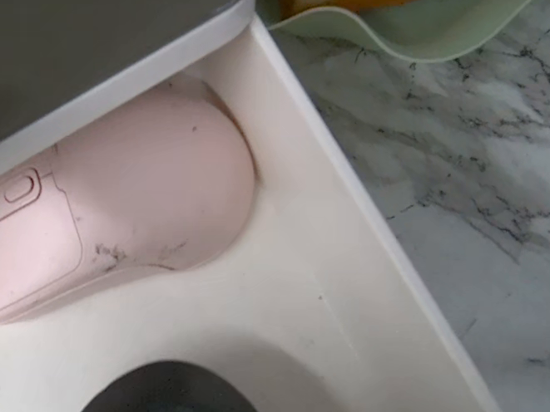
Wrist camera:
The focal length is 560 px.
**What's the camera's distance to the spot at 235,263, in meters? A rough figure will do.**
Around 0.19 m.

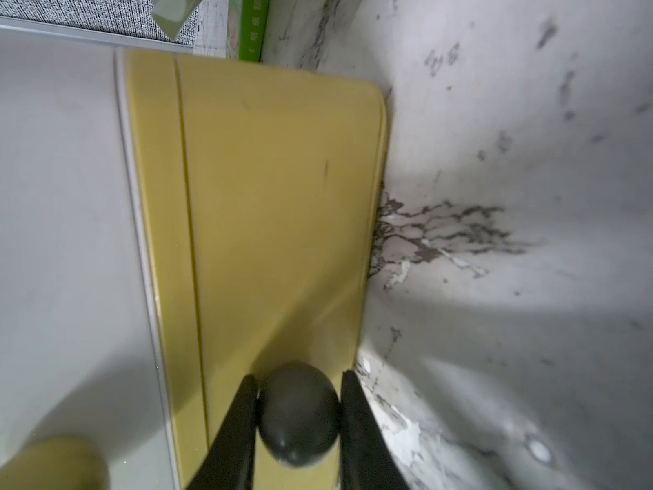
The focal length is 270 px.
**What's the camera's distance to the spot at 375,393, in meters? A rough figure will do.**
Around 0.11 m.

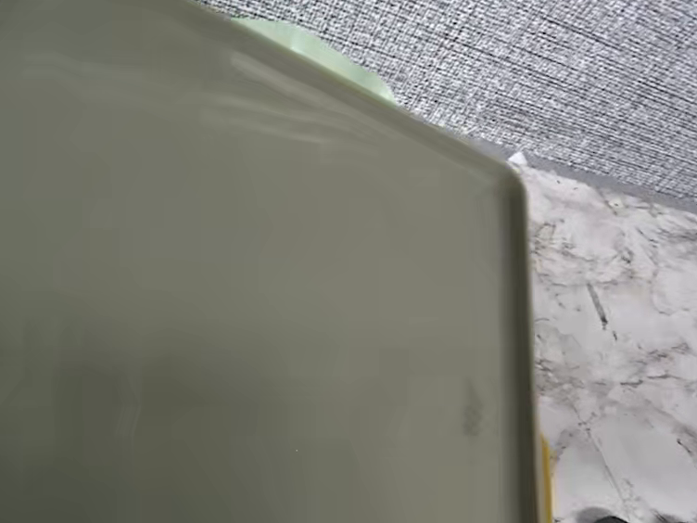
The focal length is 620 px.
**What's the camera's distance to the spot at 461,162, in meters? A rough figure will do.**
Around 0.25 m.

